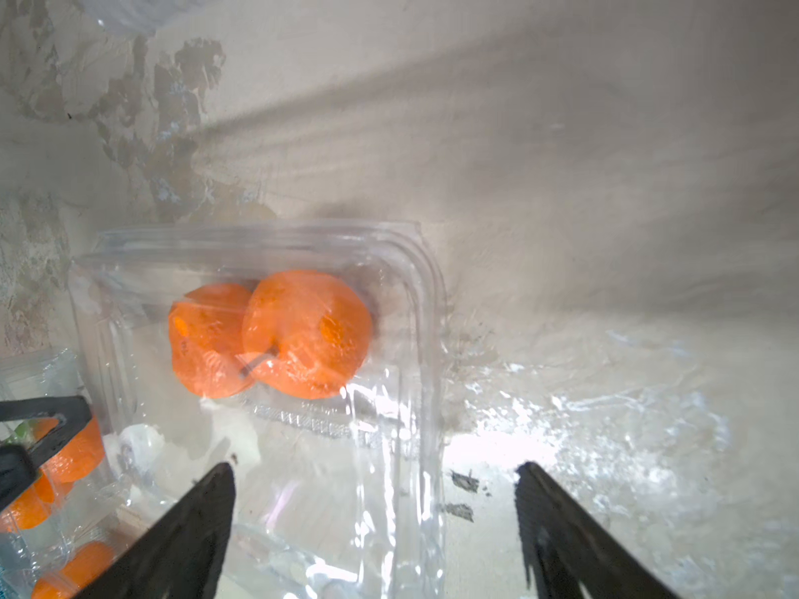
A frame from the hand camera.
- in-plane offset from the tool axis to the orange located at (x=306, y=317): Left: 3.1 cm and up: 1.6 cm
- end effector tip to the container located at (x=336, y=460) distance: 11.5 cm
- TCP approach distance the orange located at (x=306, y=317): 6.3 cm
